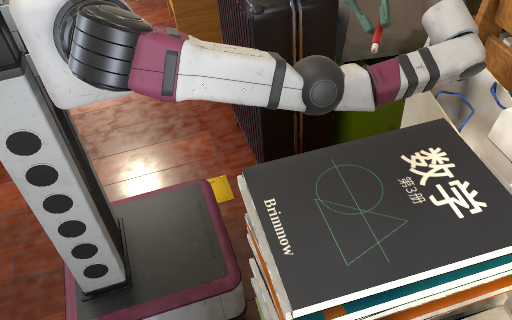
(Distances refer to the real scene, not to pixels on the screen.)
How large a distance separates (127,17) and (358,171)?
340 millimetres

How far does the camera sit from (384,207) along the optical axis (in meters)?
0.525

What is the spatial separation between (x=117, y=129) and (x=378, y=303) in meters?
1.654

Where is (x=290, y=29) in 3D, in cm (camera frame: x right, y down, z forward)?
(8.7, -32.9, 123.0)

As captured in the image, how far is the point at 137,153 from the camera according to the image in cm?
186.1

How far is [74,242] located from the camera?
102.8 cm

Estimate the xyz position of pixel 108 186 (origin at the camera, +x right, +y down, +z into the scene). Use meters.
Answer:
(-0.530, 0.095, 1.751)

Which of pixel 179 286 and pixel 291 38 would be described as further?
pixel 291 38

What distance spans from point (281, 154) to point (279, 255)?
104.6 centimetres

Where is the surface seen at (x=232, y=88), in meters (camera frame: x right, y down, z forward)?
(-0.032, -0.097, 0.660)

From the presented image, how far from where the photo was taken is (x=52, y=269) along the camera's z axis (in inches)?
59.79

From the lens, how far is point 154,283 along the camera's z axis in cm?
118.2

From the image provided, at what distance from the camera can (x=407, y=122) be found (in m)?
1.080

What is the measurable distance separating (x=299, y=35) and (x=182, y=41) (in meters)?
0.678

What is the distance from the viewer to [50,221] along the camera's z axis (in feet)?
3.171

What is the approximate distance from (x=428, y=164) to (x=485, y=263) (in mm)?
124

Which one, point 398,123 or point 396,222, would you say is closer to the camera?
point 396,222

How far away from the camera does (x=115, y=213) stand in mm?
1345

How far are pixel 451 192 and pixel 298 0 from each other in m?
0.792

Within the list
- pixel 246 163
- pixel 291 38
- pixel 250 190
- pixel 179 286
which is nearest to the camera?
pixel 250 190

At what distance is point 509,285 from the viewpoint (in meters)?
0.554

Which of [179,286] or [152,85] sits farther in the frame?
[179,286]

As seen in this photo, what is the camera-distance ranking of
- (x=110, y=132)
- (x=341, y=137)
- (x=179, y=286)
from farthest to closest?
(x=110, y=132) → (x=341, y=137) → (x=179, y=286)
